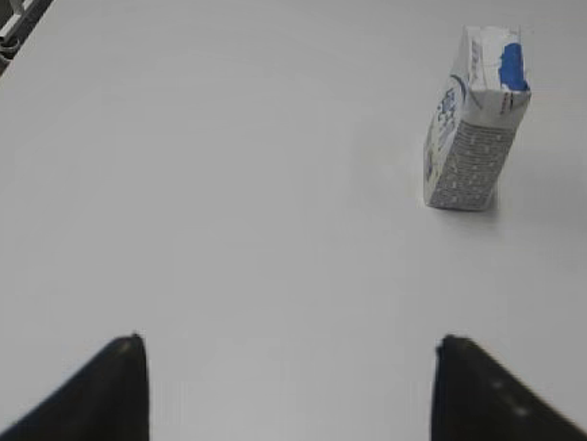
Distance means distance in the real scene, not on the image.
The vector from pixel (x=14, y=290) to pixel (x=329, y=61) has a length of 12.0 in.
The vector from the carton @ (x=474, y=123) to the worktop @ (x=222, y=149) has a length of 7.1 in.
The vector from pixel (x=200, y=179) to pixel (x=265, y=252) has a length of 3.0 in.
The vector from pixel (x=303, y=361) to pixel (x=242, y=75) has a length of 10.1 in.
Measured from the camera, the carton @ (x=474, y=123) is 15.4 in away.
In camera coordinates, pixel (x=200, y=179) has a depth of 18.0 in.
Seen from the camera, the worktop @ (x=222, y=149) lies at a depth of 18.8 in.
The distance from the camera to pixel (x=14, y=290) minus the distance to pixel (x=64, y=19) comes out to -6.8 in.
